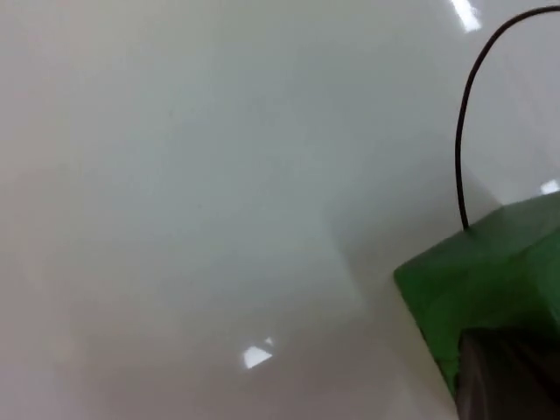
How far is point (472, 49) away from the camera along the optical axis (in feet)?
0.620

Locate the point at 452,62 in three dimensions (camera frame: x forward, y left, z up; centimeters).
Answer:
(18.5, -5.8, 5.4)

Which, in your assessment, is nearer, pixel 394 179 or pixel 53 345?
pixel 53 345

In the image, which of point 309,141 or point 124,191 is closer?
point 124,191

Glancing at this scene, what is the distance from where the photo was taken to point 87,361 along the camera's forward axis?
0.127 meters

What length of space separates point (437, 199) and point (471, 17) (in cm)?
7.1

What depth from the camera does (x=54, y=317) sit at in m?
0.127

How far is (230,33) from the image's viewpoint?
0.522ft

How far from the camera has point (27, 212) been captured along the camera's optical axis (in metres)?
0.130

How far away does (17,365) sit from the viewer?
4.82 inches

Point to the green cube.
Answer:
[485, 271]

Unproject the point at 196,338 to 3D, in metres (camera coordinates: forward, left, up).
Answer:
(0.137, 0.022, -0.030)

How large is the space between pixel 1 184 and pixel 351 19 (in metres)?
0.115

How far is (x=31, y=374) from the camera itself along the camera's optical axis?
123 mm

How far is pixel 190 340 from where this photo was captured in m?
0.136

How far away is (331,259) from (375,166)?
0.034 metres

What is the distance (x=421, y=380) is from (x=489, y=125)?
8.9 centimetres

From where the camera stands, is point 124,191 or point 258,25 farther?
point 258,25
